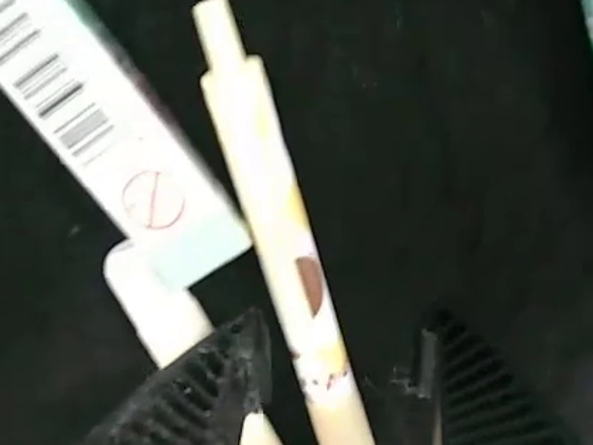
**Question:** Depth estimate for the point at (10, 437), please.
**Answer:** About 13.8 centimeters

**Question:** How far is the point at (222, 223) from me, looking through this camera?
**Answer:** About 11.0 centimeters

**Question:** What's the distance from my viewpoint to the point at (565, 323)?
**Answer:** About 14.2 centimeters

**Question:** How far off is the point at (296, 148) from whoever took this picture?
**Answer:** About 12.4 centimeters

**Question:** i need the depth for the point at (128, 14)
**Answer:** About 11.5 centimeters

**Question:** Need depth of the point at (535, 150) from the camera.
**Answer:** About 12.9 centimeters

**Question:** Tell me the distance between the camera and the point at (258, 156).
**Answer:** About 11.1 centimeters

